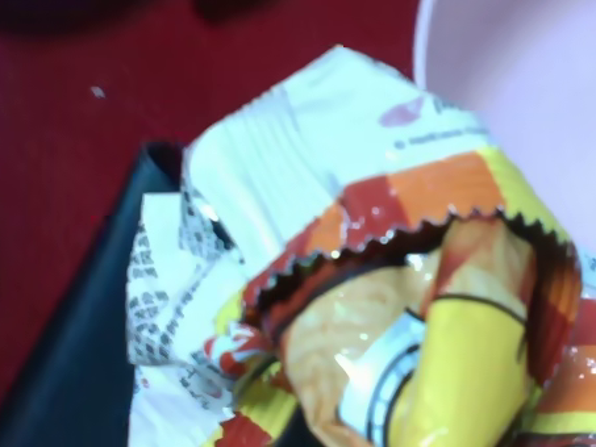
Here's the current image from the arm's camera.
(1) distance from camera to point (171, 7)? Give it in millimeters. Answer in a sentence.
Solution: Point (171, 7) appears at a camera distance of 313 millimeters.
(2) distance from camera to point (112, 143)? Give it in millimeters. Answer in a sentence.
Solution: Point (112, 143) appears at a camera distance of 318 millimeters.
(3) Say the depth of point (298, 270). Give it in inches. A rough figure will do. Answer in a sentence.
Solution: The distance between the lens and point (298, 270) is 3 inches.
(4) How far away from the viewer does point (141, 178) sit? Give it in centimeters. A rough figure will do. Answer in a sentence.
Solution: The camera sees point (141, 178) at a depth of 28 centimeters.
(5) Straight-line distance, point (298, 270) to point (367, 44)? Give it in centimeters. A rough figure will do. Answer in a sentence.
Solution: Going straight from point (298, 270) to point (367, 44) covers 23 centimeters.
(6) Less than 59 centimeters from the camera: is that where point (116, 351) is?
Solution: Yes.
